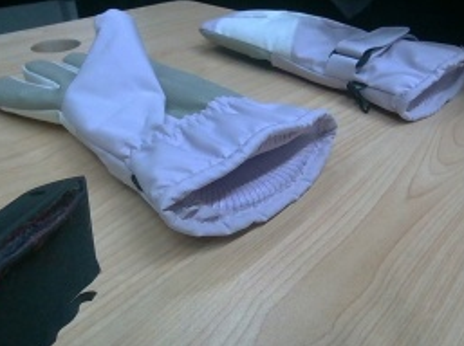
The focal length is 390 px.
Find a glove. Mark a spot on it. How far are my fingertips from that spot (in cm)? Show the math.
Where the fingertips would meet: pixel (279, 206), depth ≈ 11.4 cm
Glove: pixel (401, 72), depth ≈ 28.6 cm
Ahead = object depth − fingertip depth = 28.6 − 11.4 = 17.2 cm
Right of the fingertips ≈ 10.5 cm
Down from the fingertips ≈ -8.6 cm
Straight-line distance = √(ahead² + right² + down²) = √(17.2² + 10.5² + (-8.6)²) = 21.9 cm
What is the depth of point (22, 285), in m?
0.068
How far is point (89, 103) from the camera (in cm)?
22.8
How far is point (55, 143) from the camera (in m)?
0.254
